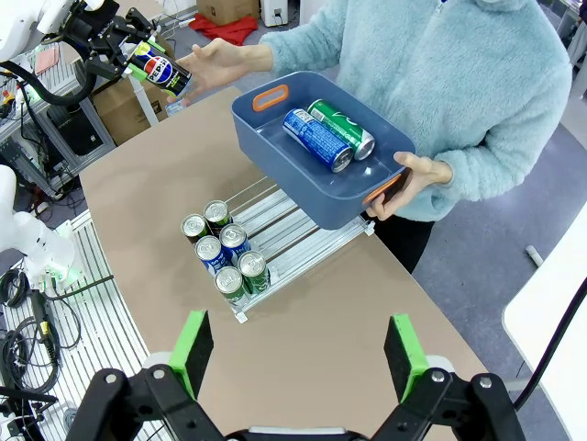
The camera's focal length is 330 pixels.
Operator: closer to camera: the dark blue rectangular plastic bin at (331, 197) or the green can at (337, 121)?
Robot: dark blue rectangular plastic bin
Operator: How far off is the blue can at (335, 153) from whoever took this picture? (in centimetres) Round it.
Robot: 52
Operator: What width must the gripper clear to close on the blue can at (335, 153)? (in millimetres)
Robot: 47
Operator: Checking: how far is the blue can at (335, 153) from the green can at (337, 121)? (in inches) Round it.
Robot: 3
